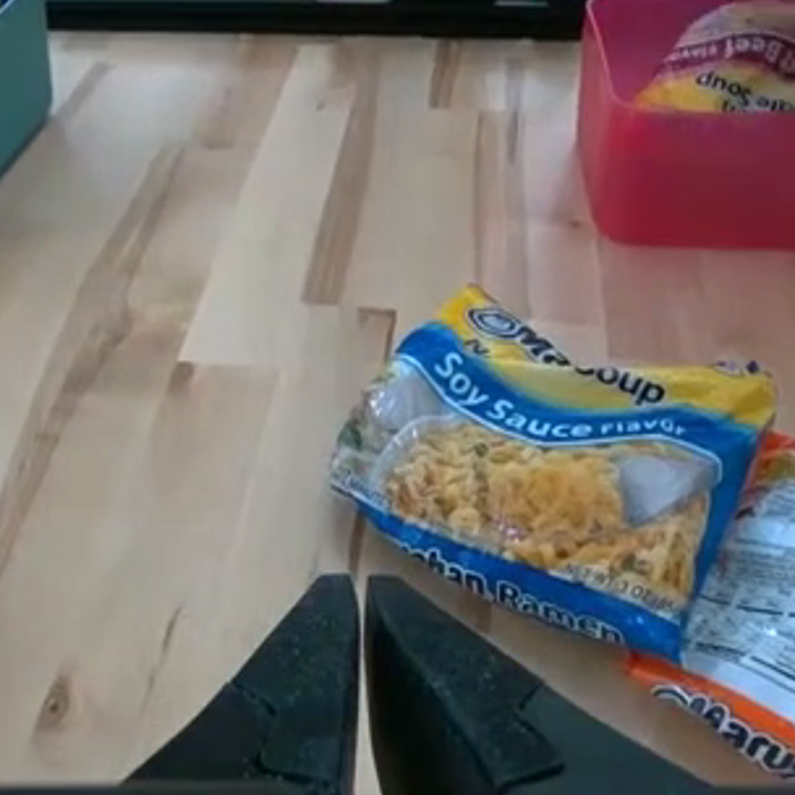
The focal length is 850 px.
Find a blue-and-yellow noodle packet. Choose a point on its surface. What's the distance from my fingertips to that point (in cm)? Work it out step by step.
Where the fingertips would meet: at (360, 611), depth ≈ 11.0 cm
Blue-and-yellow noodle packet: at (545, 469), depth ≈ 25.1 cm
Forward = object depth - fingertip depth = 25.1 - 11.0 = 14.1 cm
Right of the fingertips ≈ 6.8 cm
Down from the fingertips ≈ -1.7 cm
Straight-line distance = √(forward² + right² + down²) = √(14.1² + 6.8² + (-1.7)²) = 15.7 cm
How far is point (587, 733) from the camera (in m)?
0.065
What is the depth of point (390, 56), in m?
0.532
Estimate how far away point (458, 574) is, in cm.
25.9
